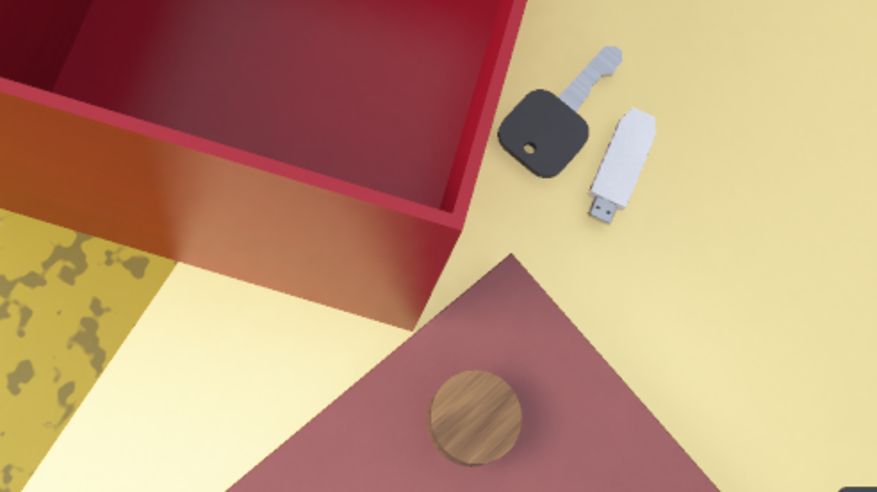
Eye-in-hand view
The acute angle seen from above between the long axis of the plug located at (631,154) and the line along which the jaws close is 65 deg.
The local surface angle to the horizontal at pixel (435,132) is 0 deg.
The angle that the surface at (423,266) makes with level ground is 90 deg.
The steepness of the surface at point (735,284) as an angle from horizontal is 0 deg.
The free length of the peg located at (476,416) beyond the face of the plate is 1.1 centimetres.
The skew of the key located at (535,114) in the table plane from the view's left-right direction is 49 deg.
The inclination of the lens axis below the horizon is 73 deg.
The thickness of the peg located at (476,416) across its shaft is 2.5 centimetres.
